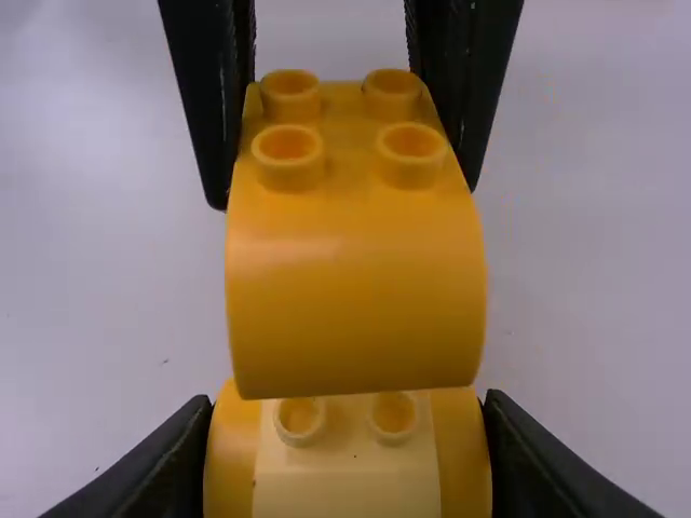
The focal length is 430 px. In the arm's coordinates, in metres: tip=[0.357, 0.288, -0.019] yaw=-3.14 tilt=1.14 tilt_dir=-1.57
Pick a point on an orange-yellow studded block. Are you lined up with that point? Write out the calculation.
Orange-yellow studded block: pixel (356, 283)
Going straight down, the gripper lands at: (349, 419)
Gap right in the image ~ 0.002 m
Gap up in the image ~ -0.002 m
Image right, in the arm's axes = (cos(yaw), sin(yaw)) = (cos(-3.14), sin(-3.14)) = (-1.000, -0.002)
Image up, in the arm's axes = (-sin(yaw), cos(yaw)) = (0.002, -1.000)
Move = gap right * image right + gap up * image up = 0.002 * (-1.000, -0.002) + (-0.002) * (0.002, -1.000) = (-0.002, 0.002) m
New position = tip + move = (0.357, 0.288) + (-0.002, 0.002) = (0.355, 0.290) m
Length of the move = sqrt((-0.002)**2 + 0.002**2) = 0.003 m
Lined up (within 0.02 m)? 0.003 < 0.02, so yes
